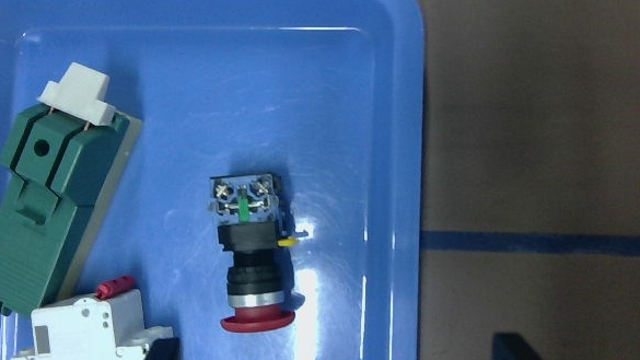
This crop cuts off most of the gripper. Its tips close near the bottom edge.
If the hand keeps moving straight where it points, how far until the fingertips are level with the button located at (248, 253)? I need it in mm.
100
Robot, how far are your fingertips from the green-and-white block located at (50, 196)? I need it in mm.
182
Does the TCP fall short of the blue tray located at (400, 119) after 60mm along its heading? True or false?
True
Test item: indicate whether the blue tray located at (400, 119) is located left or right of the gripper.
right
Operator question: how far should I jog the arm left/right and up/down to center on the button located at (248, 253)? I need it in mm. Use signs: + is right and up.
(-36, 1)
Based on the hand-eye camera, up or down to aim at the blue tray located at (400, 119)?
up
